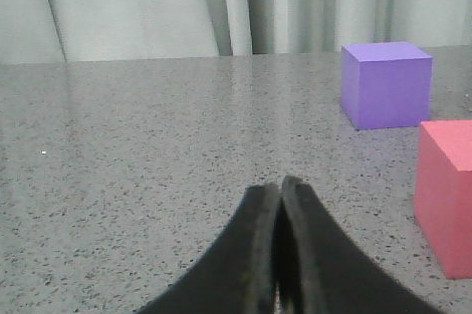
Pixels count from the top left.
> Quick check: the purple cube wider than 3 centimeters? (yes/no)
Yes.
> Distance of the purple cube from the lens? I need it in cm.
Roughly 39.7 centimeters.
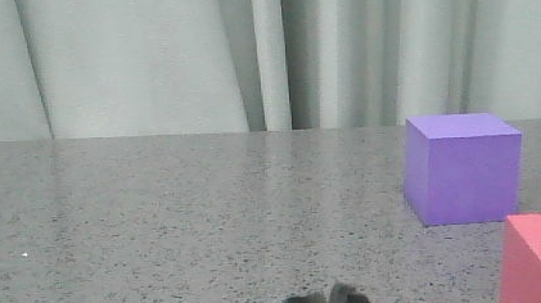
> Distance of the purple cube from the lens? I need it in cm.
Roughly 39.7 centimeters.
